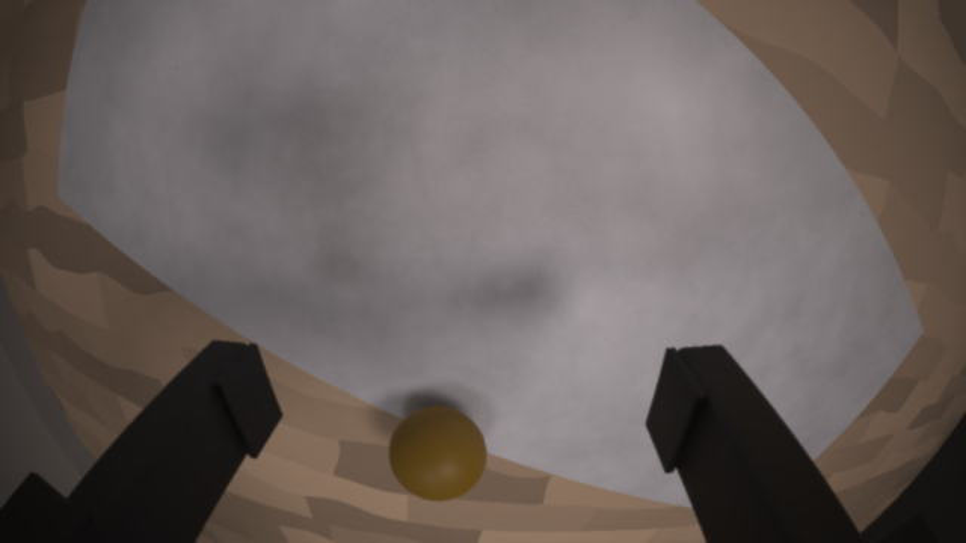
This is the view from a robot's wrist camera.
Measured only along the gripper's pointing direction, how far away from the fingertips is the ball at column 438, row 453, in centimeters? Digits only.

3.1

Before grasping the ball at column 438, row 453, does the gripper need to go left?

Yes

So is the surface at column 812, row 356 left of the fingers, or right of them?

right

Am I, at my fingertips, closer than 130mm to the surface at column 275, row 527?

No

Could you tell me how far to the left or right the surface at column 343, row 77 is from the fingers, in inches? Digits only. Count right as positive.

-1.6

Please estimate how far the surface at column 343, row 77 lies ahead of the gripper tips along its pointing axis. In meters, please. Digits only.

0.059

